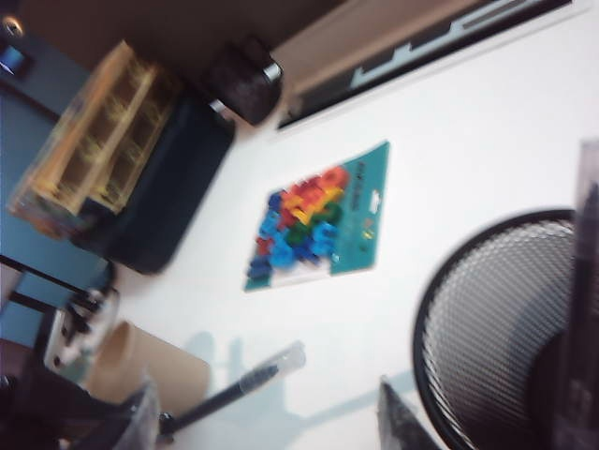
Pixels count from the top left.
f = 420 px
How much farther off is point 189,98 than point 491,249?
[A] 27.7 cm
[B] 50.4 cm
B
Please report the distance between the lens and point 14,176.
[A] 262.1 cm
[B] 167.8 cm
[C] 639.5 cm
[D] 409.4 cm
A
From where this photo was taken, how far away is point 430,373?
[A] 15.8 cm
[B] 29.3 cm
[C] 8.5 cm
A
